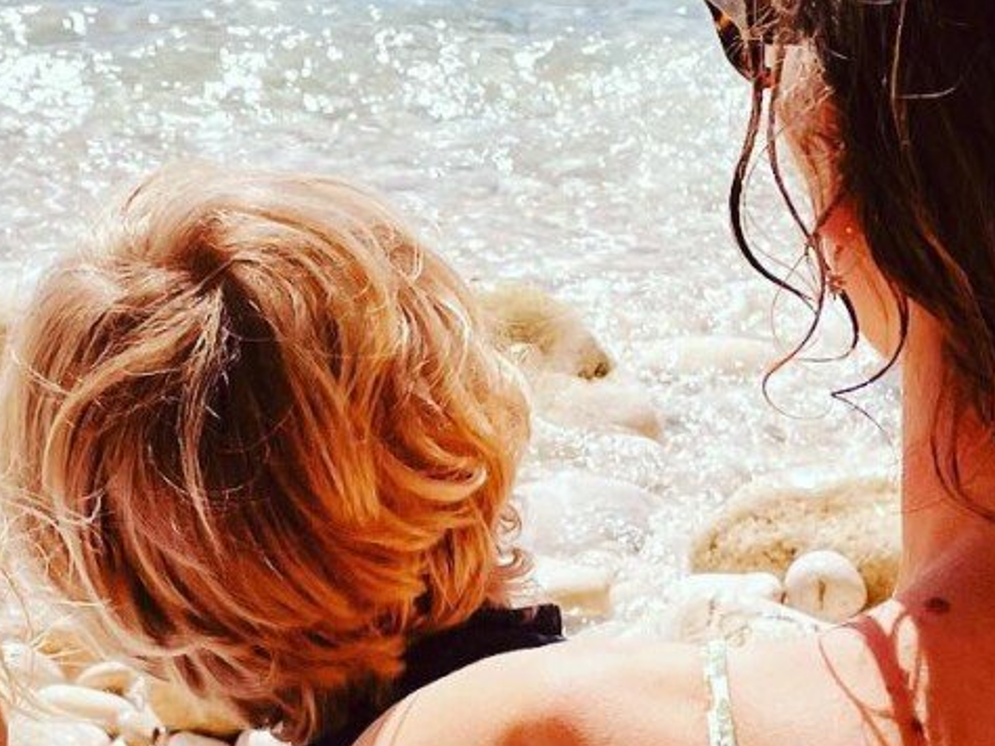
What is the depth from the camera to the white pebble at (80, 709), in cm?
368.9
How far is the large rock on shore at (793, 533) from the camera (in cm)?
400.8
